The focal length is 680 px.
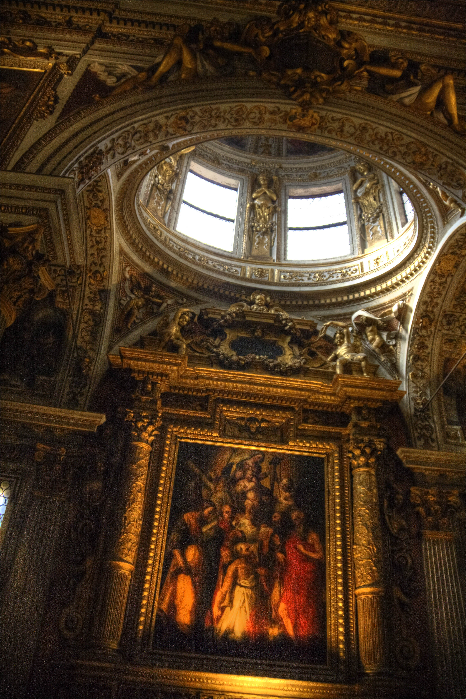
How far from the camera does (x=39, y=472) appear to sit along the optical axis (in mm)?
10969

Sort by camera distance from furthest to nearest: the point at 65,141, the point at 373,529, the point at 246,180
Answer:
1. the point at 246,180
2. the point at 373,529
3. the point at 65,141

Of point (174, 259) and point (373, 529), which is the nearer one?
point (373, 529)

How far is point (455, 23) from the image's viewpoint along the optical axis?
32.1 ft

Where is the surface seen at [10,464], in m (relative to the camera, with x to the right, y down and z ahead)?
(-3.60, 1.86, 10.97)

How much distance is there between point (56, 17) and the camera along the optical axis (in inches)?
372

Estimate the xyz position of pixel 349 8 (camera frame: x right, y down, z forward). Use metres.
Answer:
(1.66, -4.85, 9.65)

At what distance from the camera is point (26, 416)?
1131cm

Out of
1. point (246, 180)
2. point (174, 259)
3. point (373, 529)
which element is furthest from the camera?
point (246, 180)

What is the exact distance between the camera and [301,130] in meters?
10.4

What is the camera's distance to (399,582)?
10.9 m

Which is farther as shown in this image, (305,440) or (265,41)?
(305,440)

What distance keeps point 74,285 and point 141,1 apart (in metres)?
4.97

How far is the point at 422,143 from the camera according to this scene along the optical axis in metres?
10.1

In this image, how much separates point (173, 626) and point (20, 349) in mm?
5427

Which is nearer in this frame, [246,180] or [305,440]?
[305,440]

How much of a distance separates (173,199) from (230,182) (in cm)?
197

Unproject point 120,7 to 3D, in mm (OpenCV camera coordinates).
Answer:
(-1570, -4791, 9500)

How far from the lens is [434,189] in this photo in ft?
38.1

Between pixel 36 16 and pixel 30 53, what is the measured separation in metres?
0.56

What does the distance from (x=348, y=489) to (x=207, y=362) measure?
347 centimetres

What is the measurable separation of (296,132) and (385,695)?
8.33 metres

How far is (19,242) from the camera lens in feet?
29.1
